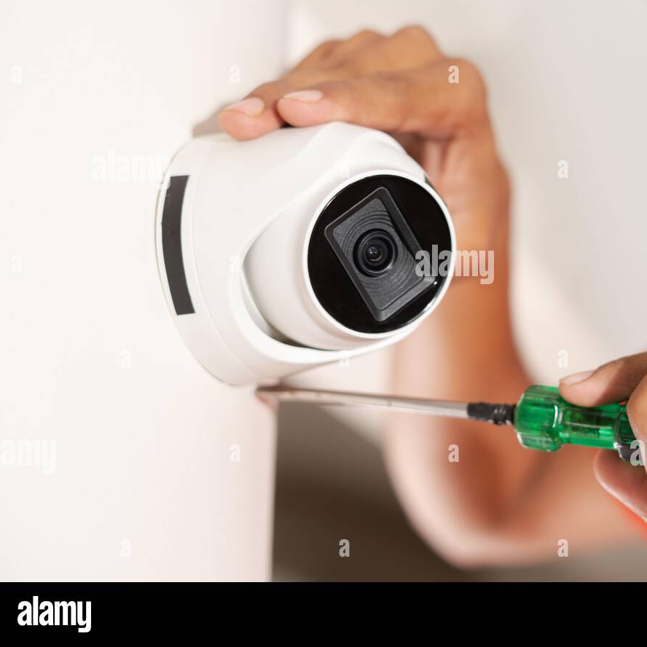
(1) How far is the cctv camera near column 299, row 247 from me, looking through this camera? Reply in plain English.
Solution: The photo places the cctv camera near column 299, row 247 at a depth of 0.380 m.
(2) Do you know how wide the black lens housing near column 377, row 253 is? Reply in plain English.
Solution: The black lens housing near column 377, row 253 has a width of 0.058 m.
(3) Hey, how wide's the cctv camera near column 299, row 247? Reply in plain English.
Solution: A gripper closing on the cctv camera near column 299, row 247 needs an opening of about 0.107 m.
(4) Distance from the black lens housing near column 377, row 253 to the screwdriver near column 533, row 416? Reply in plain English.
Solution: Taking depth into account, the screwdriver near column 533, row 416 and the black lens housing near column 377, row 253 are 0.090 m apart.
